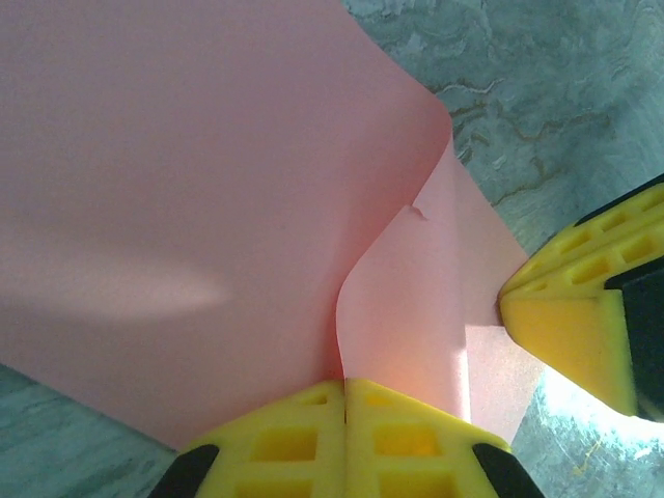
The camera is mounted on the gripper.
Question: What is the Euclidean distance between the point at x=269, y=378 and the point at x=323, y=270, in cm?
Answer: 2.7 centimetres

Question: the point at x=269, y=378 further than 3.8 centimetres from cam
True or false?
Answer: True

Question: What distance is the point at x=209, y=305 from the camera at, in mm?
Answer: 81 millimetres

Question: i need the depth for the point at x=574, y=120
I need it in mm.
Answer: 150 millimetres

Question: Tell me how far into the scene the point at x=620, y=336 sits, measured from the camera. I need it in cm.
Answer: 9.4 centimetres

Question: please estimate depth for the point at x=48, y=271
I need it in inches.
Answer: 2.6 inches

